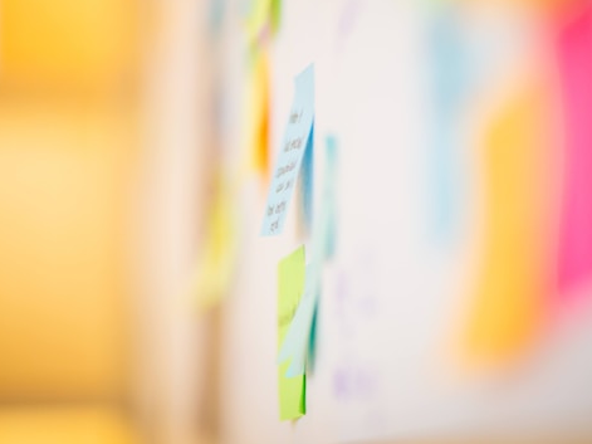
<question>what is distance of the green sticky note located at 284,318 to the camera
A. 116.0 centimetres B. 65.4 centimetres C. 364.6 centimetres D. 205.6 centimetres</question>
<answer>B.</answer>
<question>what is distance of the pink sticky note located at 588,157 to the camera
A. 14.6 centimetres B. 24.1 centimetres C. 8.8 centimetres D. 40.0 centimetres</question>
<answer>D.</answer>
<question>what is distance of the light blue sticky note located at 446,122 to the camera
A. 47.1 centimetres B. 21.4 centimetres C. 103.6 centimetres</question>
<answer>A.</answer>
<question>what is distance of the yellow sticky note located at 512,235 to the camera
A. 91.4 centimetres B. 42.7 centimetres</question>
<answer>B.</answer>
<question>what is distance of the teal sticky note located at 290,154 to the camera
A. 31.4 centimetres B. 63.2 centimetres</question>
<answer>B.</answer>
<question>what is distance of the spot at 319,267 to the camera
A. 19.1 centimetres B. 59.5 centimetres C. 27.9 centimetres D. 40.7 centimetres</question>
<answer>B.</answer>
